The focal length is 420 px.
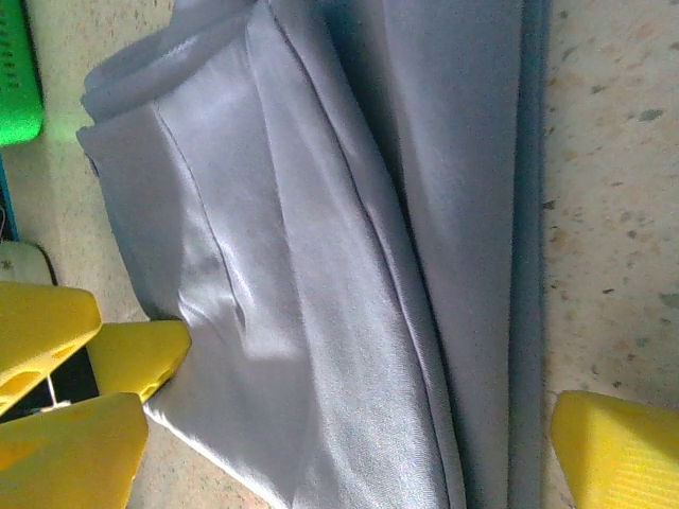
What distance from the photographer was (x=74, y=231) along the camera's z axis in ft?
1.180

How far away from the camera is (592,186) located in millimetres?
93

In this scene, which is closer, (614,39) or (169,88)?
(614,39)

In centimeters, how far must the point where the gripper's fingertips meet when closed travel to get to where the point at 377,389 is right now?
2.2

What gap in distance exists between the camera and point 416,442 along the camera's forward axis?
105mm

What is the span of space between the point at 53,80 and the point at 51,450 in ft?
1.156

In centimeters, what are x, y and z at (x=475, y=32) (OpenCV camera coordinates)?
(2.7, -4.5, 8.2)

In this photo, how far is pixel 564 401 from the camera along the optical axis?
0.287 feet

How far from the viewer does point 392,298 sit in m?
0.101

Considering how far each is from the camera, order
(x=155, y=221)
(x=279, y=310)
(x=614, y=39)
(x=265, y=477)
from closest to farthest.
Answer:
(x=614, y=39) → (x=279, y=310) → (x=265, y=477) → (x=155, y=221)

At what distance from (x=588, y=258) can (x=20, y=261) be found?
1.663 ft

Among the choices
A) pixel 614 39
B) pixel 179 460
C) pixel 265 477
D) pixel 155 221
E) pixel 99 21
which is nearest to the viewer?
pixel 614 39

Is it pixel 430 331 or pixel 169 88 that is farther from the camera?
pixel 169 88

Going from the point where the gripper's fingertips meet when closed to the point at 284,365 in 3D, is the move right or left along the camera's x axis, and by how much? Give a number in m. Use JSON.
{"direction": "left", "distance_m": 0.023}

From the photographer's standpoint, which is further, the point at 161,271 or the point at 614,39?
the point at 161,271

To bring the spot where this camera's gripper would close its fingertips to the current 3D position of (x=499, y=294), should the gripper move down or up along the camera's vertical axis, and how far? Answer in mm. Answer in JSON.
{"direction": "up", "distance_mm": 26}

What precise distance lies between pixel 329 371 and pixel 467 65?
0.093m

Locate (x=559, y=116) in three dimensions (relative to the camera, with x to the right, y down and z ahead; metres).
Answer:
(0.050, -0.033, 0.095)

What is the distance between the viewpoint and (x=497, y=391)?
99 mm

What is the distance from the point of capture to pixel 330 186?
10.5cm

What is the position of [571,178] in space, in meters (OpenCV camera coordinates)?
(0.054, -0.019, 0.096)

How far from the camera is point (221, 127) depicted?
14.3 cm

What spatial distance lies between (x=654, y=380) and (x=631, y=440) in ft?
0.109

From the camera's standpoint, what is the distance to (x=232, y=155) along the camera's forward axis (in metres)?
0.144

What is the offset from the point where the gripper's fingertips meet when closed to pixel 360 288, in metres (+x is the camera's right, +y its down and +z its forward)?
(0.004, -0.027, 0.017)

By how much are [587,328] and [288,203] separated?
8.6cm
